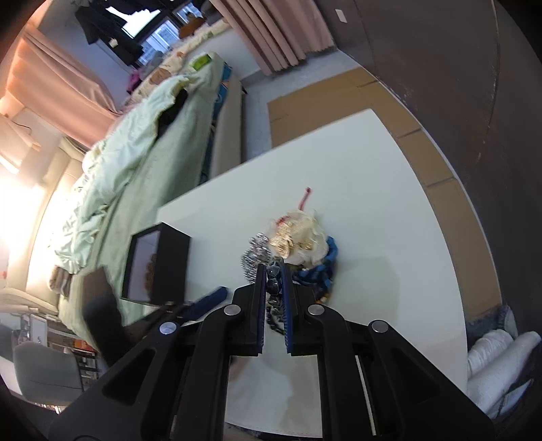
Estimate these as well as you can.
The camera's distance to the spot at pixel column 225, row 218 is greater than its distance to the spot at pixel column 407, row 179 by 11.3 cm.
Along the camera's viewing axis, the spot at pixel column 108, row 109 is 126.9 cm out.
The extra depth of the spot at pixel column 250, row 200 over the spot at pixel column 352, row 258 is 9.9 cm.
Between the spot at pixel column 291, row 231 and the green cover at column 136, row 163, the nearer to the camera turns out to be the spot at pixel column 291, row 231.
